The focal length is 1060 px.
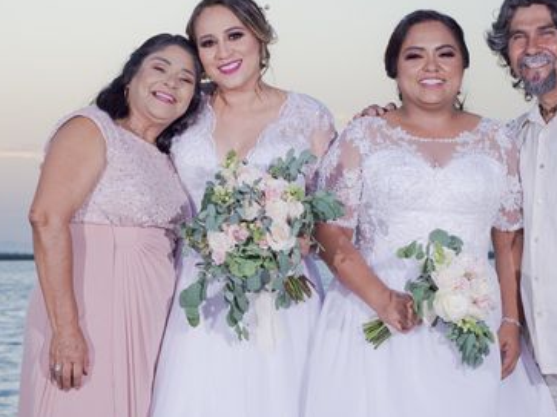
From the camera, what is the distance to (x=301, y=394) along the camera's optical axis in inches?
187

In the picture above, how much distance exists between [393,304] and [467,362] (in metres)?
0.40

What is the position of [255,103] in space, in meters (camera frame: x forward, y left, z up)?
(5.31, 0.11, 0.52)

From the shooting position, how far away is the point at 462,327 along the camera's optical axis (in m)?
4.28

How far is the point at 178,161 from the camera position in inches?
206

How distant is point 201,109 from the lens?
5.36 meters

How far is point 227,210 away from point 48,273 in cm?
89

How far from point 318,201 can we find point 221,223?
1.34 ft

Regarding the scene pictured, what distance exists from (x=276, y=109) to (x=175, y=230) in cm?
79

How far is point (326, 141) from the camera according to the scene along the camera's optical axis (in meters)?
5.23

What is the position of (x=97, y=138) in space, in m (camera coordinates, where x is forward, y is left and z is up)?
(4.84, 0.82, 0.32)

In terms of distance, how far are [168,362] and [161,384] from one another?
0.10 metres

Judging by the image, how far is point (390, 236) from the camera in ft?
15.6

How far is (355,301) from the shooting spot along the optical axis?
4762 millimetres

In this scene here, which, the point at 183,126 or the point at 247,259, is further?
the point at 183,126

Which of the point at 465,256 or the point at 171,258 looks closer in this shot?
the point at 465,256

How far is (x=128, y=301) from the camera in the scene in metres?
4.84

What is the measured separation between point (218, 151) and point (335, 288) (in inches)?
36.0

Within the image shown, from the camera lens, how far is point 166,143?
524cm

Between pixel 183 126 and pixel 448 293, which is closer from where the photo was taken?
pixel 448 293

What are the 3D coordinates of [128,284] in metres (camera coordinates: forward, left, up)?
(4.86, 0.69, -0.35)
